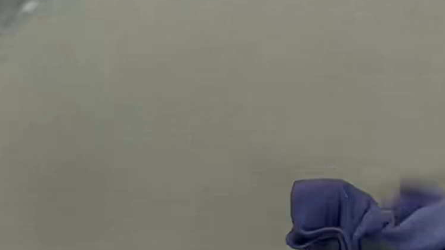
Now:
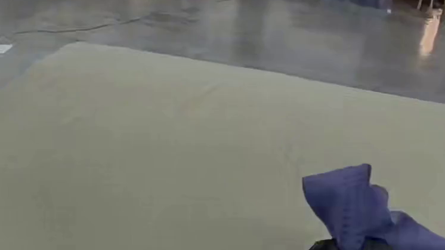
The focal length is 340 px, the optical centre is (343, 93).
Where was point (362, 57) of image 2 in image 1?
out of view
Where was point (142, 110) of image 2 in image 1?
out of view
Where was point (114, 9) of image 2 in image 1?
out of view
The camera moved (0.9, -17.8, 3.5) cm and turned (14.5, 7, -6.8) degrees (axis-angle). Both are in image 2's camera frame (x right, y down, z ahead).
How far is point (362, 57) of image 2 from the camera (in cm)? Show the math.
In image 1: out of view, so can't triangulate
Estimated depth ≈ 352.5 cm
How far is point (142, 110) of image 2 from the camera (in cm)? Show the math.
In image 1: out of view, so can't triangulate
Estimated depth ≈ 76.2 cm
